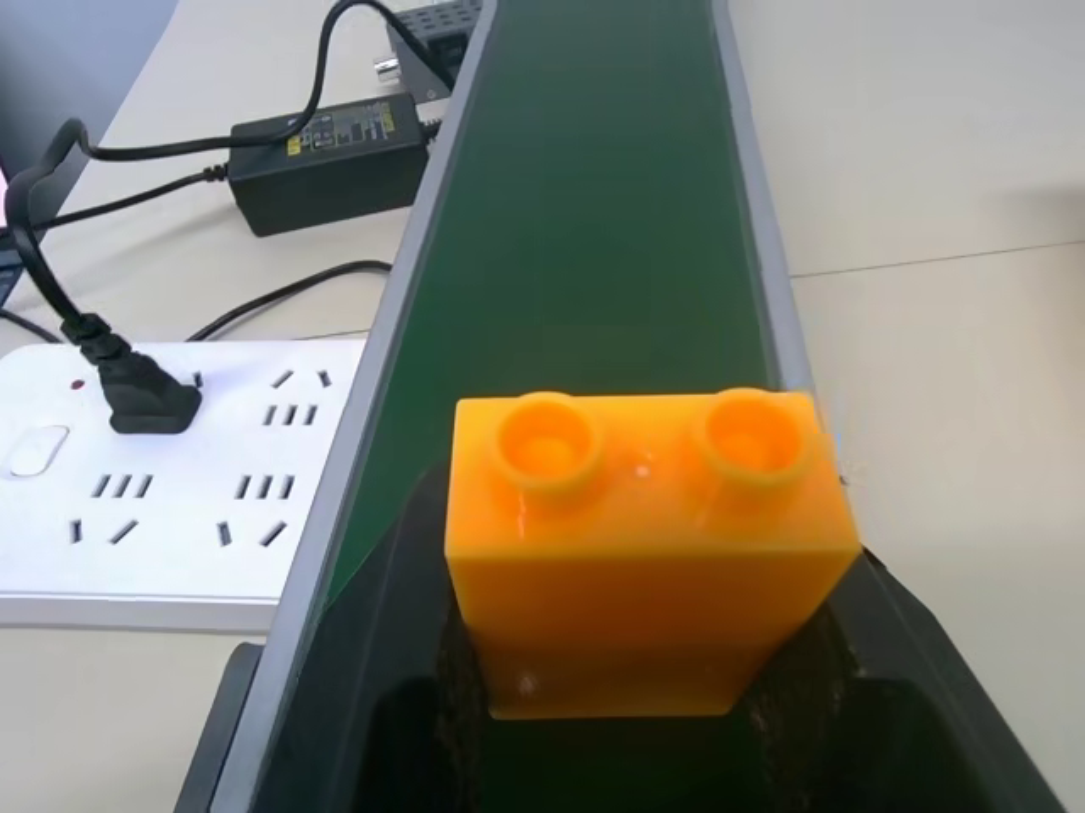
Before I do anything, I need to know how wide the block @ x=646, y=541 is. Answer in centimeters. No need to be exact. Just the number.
4
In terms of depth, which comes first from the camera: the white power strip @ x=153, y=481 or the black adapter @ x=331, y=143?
white power strip
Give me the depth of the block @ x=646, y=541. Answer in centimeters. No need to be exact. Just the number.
6
